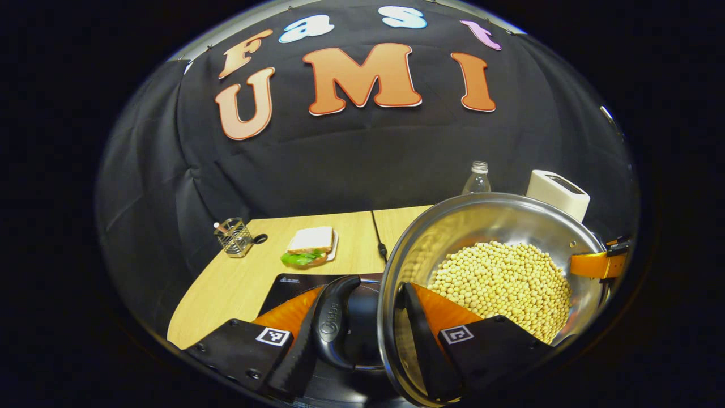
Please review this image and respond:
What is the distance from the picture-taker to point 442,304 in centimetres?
9.6

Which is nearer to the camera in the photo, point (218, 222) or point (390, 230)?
point (390, 230)

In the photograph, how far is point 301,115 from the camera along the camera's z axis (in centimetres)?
51.1

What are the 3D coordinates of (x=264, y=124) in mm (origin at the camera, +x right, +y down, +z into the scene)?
(-351, -328, 524)

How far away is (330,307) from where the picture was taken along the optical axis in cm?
9.5

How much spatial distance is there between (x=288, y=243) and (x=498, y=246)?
1.708ft

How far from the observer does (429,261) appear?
0.601 feet

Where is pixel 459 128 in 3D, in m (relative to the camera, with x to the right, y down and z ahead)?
(0.311, -0.275, 0.467)

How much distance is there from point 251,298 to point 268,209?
1.718 ft

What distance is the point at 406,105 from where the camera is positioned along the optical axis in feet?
1.555

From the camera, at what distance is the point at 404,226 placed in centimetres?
51.7

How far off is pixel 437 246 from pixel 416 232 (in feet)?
0.168

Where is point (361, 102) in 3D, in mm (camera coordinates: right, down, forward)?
(0, -364, 484)

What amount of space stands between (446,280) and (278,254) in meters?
0.442

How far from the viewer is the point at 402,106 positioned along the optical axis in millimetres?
480

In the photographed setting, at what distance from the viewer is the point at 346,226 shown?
1.826 feet

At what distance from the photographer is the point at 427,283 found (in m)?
0.175

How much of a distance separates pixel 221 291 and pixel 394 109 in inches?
30.58

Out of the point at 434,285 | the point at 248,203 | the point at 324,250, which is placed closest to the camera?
the point at 434,285

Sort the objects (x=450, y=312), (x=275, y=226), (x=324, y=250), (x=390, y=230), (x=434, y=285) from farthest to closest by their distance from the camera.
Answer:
(x=275, y=226) > (x=390, y=230) > (x=324, y=250) > (x=434, y=285) > (x=450, y=312)

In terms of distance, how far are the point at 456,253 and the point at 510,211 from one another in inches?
4.00

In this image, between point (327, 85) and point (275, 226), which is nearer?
point (327, 85)

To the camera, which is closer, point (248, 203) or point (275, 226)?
point (275, 226)
